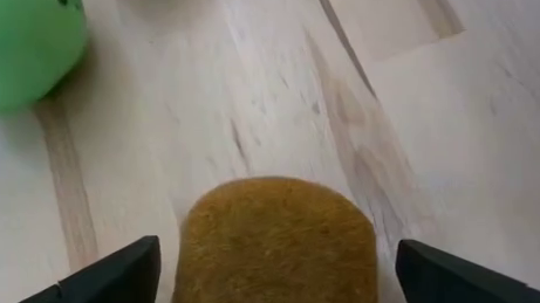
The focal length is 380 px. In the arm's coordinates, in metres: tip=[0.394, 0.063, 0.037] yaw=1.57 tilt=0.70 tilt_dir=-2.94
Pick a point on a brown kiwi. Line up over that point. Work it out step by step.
Brown kiwi: pixel (273, 283)
Going straight down, the gripper lands at: (280, 253)
Offset right in the image ≈ 0.000 m
Offset up in the image ≈ -0.010 m
Image right, in the arm's axes = (cos(yaw), sin(yaw)) = (cos(1.57), sin(1.57)) = (0.001, 1.000)
Image up, in the arm's axes = (-sin(yaw), cos(yaw)) = (-1.000, 0.001)
Move = offset right × image right + offset up × image up = 0.000 × (0.001, 1.000) + (-0.010) × (-1.000, 0.001) = (0.010, 0.000) m
New position = tip + move = (0.394, 0.063) + (0.010, 0.000) = (0.404, 0.063) m
Length of the move = √(0.010² + 0.000²) = 0.010 m
Lined up already (within 0.02 m)? 0.010 < 0.02, so yes
